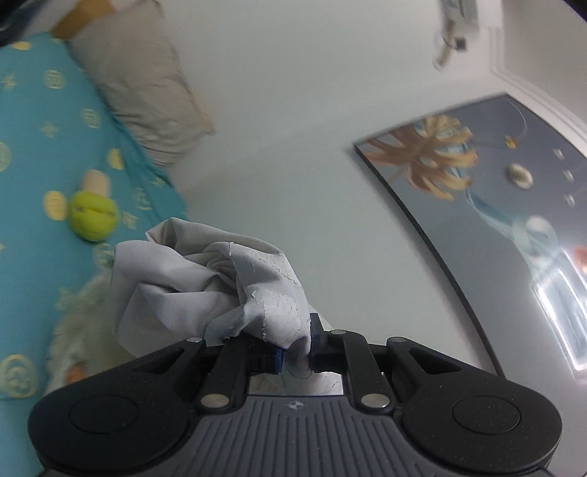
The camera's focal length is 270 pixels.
Input: I need to know: is pixel <359, 32> over 170 centimetres from the camera?
Output: no
Input: I need to know: is pixel <386, 105> over 200 centimetres from the camera?
Output: no
Input: I need to know: is pixel <282, 143> over 220 centimetres from the camera?
Output: no
Input: I need to know: is pixel <329, 75> over 50 centimetres from the camera?
Output: yes
Input: I need to know: is pixel <363, 313> over 54 centimetres from the camera?
Output: yes
